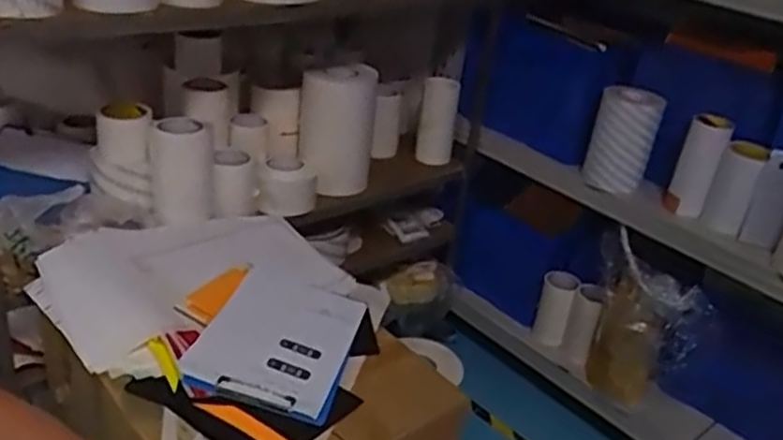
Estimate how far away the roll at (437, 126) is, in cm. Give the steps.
Opposite edges: (443, 76), (430, 165)
True size ≈ 23.1 cm
Apparent size = sqrt((443 - 430)^2 + (165 - 76)^2) = 90 px
Focal length ≈ 740 px
Distance = focal length * true size / apparent size = 740 * 23.1 / 90 = 189.9 cm
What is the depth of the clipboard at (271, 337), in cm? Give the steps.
Opposite edges: (179, 360), (328, 412)
True size ≈ 25.2 cm
Apparent size = sqrt((328 - 179)^2 + (412 - 360)^2) = 158 px
Distance = focal length * true size / apparent size = 740 * 25.2 / 158 = 118.0 cm
